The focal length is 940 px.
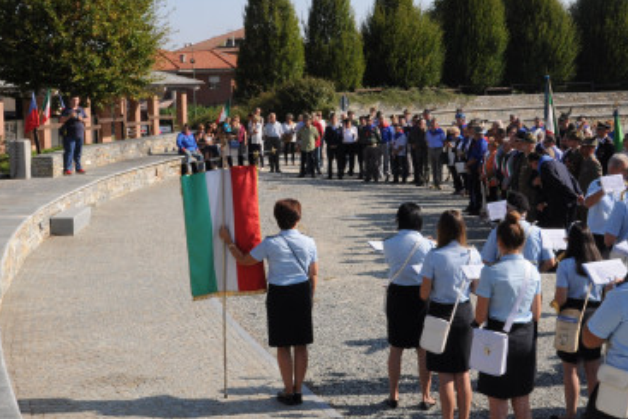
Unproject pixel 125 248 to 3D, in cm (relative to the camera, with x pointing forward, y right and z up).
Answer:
(1563, -313, -65)

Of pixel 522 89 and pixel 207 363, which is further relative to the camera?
pixel 522 89

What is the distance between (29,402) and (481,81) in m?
49.1

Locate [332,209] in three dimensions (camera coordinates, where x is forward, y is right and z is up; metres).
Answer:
(20.16, 0.40, 0.00)

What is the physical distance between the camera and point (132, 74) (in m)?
27.2

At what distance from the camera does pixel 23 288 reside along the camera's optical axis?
1247cm

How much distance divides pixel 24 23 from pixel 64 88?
6.65 feet

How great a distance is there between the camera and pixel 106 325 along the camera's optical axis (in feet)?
34.5

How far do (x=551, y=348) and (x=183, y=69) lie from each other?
69.6 meters

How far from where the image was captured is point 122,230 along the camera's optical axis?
17774 mm

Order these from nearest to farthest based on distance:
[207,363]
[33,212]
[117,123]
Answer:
1. [207,363]
2. [33,212]
3. [117,123]

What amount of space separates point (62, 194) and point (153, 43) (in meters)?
9.58

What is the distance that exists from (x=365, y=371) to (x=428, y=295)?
2.01m

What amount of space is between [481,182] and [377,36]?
3476cm

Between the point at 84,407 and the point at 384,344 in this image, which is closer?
the point at 84,407

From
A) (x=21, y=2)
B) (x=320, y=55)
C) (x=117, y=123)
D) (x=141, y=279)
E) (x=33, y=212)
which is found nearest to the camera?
(x=141, y=279)

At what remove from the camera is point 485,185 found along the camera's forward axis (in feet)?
58.5

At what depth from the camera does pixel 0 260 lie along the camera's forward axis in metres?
11.9

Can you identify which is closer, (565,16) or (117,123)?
(117,123)

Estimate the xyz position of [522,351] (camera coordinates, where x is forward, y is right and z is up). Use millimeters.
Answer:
(6251, 1364, -928)

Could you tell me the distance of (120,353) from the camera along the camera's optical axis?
369 inches

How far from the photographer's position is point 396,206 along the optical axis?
66.7ft

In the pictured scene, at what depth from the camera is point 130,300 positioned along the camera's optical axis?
1178 centimetres
